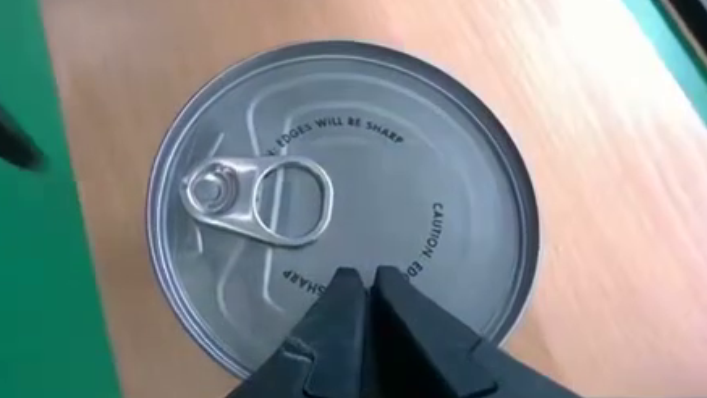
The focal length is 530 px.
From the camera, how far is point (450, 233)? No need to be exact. 0.11 m.
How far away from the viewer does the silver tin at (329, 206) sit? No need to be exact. 0.11 m.
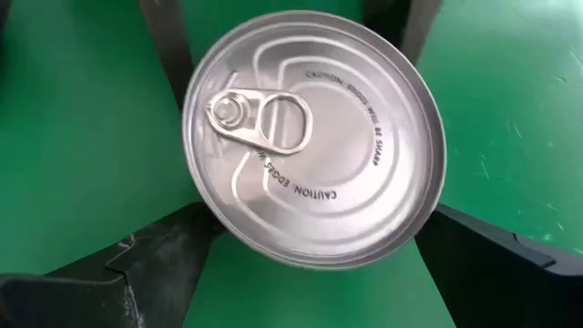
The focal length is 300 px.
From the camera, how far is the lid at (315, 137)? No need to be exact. 0.08 m.
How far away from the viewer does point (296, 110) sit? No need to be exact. 0.08 m.
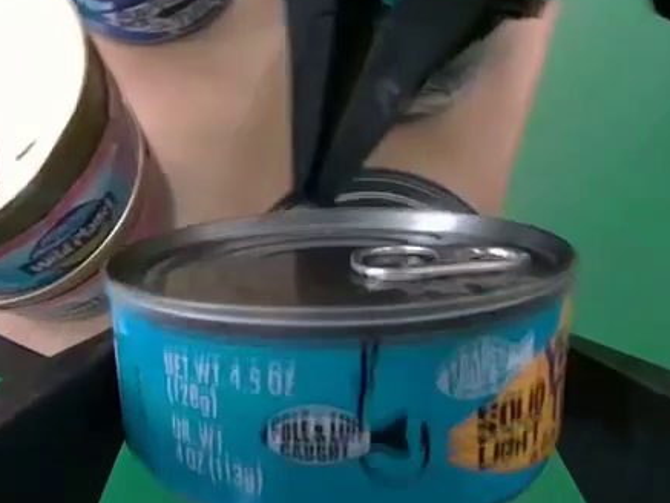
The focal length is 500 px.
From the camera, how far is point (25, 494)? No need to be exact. 0.06 m.
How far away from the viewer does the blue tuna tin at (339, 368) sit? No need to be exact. 0.06 m.
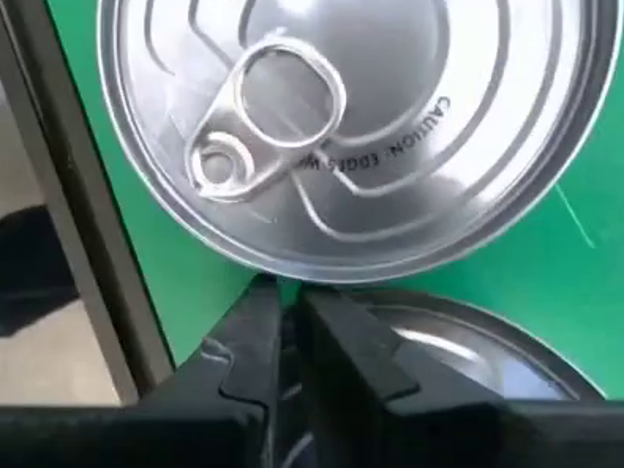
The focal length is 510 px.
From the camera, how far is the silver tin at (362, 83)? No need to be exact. 0.10 m.
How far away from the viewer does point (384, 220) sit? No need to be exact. 0.10 m.
